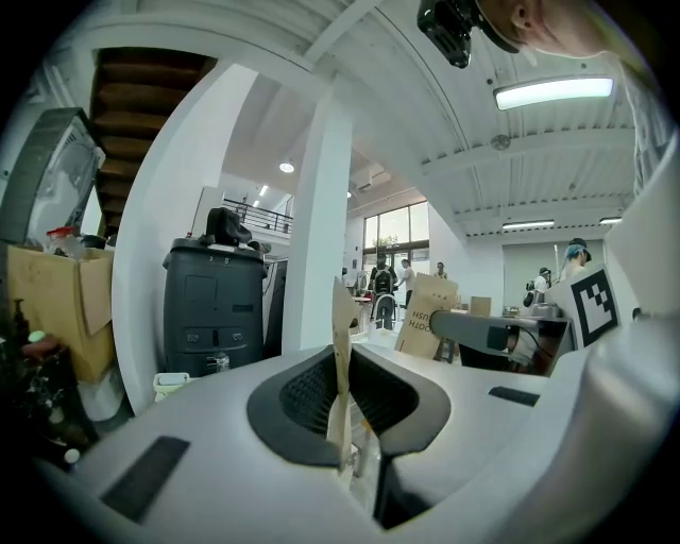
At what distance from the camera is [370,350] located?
0.306 ft

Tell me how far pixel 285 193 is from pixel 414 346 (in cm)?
727.5

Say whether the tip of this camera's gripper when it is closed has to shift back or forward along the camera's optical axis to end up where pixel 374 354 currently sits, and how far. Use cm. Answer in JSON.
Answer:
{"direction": "back", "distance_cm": 2.3}

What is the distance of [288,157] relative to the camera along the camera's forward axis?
193.65 inches

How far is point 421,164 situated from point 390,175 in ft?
14.538

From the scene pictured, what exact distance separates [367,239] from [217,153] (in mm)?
6317

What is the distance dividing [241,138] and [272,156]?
122.9cm

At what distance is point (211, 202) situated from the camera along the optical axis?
1.515m

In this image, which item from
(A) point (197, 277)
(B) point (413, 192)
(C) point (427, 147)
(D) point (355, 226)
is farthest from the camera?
(D) point (355, 226)

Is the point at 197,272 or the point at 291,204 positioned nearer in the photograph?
the point at 197,272

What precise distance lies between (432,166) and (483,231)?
3503 mm

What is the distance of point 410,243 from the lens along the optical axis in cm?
591.9

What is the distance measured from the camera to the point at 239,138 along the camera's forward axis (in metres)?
3.803

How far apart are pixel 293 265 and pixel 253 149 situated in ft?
19.714

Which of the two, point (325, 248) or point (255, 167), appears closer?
point (325, 248)

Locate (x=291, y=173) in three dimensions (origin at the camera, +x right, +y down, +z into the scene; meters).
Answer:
(-1.943, -3.688, 5.562)

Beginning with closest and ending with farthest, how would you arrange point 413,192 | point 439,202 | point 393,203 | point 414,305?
point 414,305 < point 439,202 < point 413,192 < point 393,203

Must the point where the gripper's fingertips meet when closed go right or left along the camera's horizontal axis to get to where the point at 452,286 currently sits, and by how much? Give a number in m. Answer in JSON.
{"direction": "right", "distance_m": 0.115}

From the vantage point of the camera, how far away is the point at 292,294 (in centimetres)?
77.4

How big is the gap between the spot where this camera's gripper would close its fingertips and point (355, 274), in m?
7.008

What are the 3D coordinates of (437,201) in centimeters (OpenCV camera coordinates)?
(167.0, -116.9, 243.4)

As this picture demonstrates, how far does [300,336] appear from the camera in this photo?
66.5cm

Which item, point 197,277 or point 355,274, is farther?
point 355,274

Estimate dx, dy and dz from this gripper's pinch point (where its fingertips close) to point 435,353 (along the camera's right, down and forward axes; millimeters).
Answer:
(95, 41, 40)

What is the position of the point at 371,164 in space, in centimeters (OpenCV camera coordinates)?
(106.3, -371.8, 507.7)

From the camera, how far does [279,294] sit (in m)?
1.185

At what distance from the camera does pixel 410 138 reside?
147.8cm
